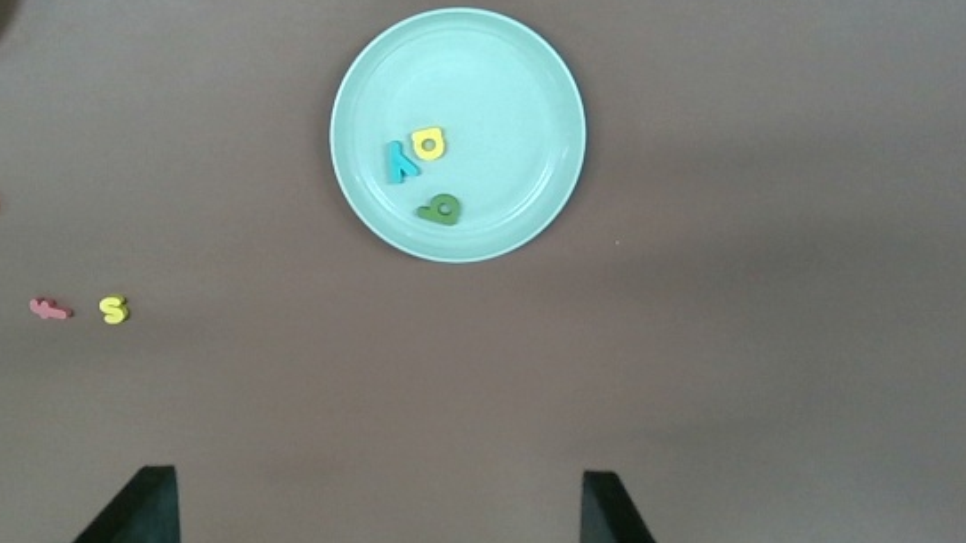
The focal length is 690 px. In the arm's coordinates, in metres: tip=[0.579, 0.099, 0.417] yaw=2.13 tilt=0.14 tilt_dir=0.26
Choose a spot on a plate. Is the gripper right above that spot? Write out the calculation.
Plate: at (465, 193)
Where the gripper would land: (433, 182)
Error right in the picture ≈ 0.026 m
Error up in the picture ≈ -0.009 m
Picture right, in the arm's axes = (cos(yaw), sin(yaw)) = (cos(2.13), sin(2.13)) = (-0.531, 0.848)
Picture up, in the arm's axes = (-sin(yaw), cos(yaw)) = (-0.848, -0.531)
Move = error right · picture right + error up · picture up = 0.026 · (-0.531, 0.848) + (-0.009) · (-0.848, -0.531) = (-0.006, 0.027) m
Target = tip + move = (0.579, 0.099) + (-0.006, 0.027) = (0.573, 0.126) m
Distance to move = √((-0.006)² + 0.027²) = 0.028 m
Lined up (within 0.02 m)? 0.028 ≥ 0.02, so no
